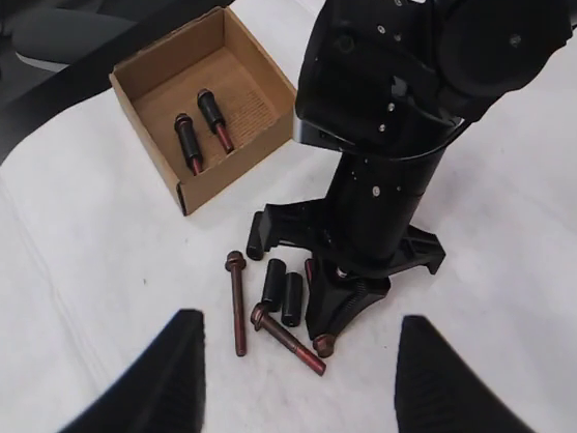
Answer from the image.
What is the distance between the camera and the point at [392, 18]? No need to be exact.

Roughly 23 centimetres.

From the camera's point of view, which is nearer: the point at [29, 366] or the point at [57, 55]?

The point at [29, 366].

Out of the point at [483, 90] and the point at [273, 339], which one is the farther away?

The point at [273, 339].

In this picture, how far from the camera is the point at [466, 231]? No need to be exact.

Roughly 43 centimetres.

In this picture, how far from the camera is the point at [2, 386]? No need to be exact.

Roughly 37 centimetres.

For the log: distance between the point at [57, 55] and the point at [483, 90]? No need to be exact.

Roughly 50 centimetres.

